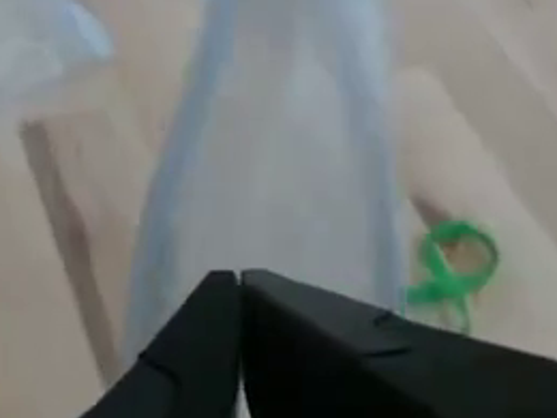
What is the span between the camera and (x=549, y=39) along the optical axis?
1.123ft

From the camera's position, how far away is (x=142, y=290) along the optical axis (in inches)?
8.84

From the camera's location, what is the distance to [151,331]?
219 mm

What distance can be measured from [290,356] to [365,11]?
26.4 centimetres

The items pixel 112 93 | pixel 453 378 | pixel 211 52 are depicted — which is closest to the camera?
pixel 453 378

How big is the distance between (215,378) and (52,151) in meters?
0.19

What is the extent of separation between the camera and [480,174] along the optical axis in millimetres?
288

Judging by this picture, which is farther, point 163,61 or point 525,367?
point 163,61

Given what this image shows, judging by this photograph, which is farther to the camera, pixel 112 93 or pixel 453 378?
pixel 112 93

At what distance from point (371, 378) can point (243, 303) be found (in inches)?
1.27

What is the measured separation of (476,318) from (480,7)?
16.2 centimetres

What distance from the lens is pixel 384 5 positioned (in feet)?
1.07

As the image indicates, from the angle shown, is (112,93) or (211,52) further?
(211,52)

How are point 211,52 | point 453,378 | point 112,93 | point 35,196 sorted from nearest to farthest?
point 453,378 < point 35,196 < point 112,93 < point 211,52

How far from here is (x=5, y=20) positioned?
0.26 metres

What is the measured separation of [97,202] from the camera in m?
0.24

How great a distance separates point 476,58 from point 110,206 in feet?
0.60

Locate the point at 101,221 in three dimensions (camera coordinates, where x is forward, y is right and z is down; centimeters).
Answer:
(23.2, -6.1, 0.4)

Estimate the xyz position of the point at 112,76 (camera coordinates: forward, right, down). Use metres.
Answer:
(0.265, -0.066, -0.052)

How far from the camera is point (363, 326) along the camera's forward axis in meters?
0.08

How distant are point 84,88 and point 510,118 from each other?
0.585 ft

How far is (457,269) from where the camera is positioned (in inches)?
10.30

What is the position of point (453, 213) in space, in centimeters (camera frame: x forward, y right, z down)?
(27.5, 6.4, 0.1)
